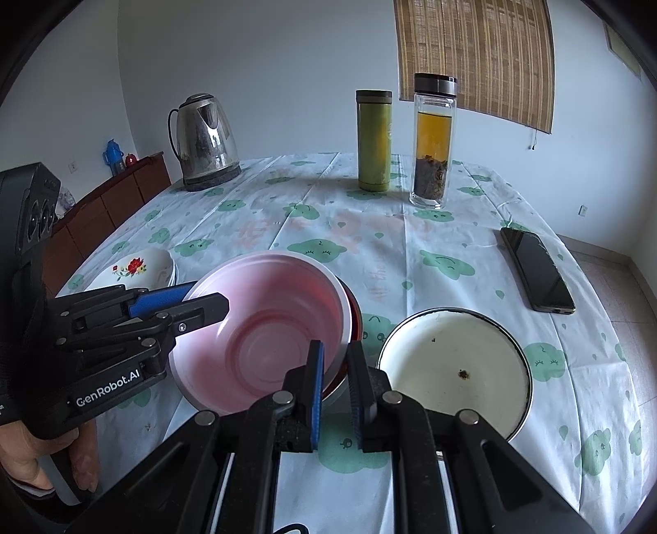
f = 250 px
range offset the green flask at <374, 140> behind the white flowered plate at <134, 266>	108 mm
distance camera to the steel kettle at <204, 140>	481 mm
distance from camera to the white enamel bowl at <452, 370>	177 mm
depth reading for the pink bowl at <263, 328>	193 mm
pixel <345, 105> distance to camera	1371 mm
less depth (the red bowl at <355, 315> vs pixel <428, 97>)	the red bowl at <355, 315>
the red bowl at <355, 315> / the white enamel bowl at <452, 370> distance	102 mm
